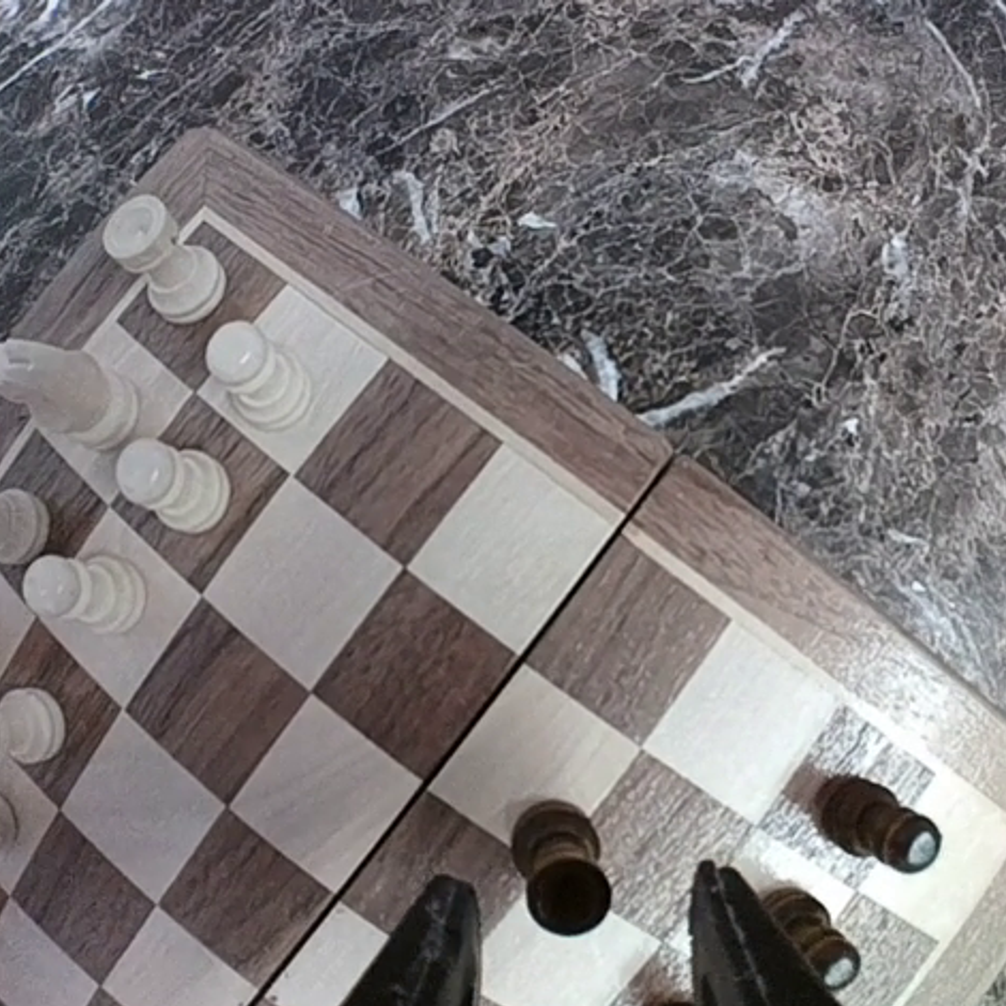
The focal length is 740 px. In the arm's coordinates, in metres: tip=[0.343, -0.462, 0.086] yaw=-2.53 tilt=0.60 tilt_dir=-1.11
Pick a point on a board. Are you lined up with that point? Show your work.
Board: at (466, 603)
Where the gripper would land, going straight down: (580, 883)
Error right in the picture ~ -0.018 m
Error up in the picture ~ 0.046 m
Picture right, in the arm's axes = (cos(yaw), sin(yaw)) = (cos(-2.53), sin(-2.53)) = (-0.819, -0.574)
Picture up, in the arm's axes = (-sin(yaw), cos(yaw)) = (0.574, -0.819)
Move = error right * picture right + error up * picture up = -0.018 * (-0.819, -0.574) + 0.046 * (0.574, -0.819) = (0.041, -0.027) m
Goal = tip + move = (0.343, -0.462) + (0.041, -0.027) = (0.384, -0.489) m
Length of the move = sqrt(0.041**2 + (-0.027)**2) = 0.049 m
Lined up (within 0.02 m)? 0.049 >= 0.02, so no
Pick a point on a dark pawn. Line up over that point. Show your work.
Dark pawn: at (866, 821)
Where the gripper would land, going straight down: (580, 883)
Error right in the picture ~ 0.057 m
Error up in the picture ~ 0.001 m
Picture right, in the arm's axes = (cos(yaw), sin(yaw)) = (cos(-2.53), sin(-2.53)) = (-0.819, -0.574)
Picture up, in the arm's axes = (-sin(yaw), cos(yaw)) = (0.574, -0.819)
Move = error right * picture right + error up * picture up = 0.057 * (-0.819, -0.574) + 0.001 * (0.574, -0.819) = (-0.046, -0.034) m
Goal = tip + move = (0.343, -0.462) + (-0.046, -0.034) = (0.297, -0.496) m
Length of the move = sqrt((-0.046)**2 + (-0.034)**2) = 0.057 m
Lined up before the move (within 0.02 m)? 0.057 >= 0.02, so no
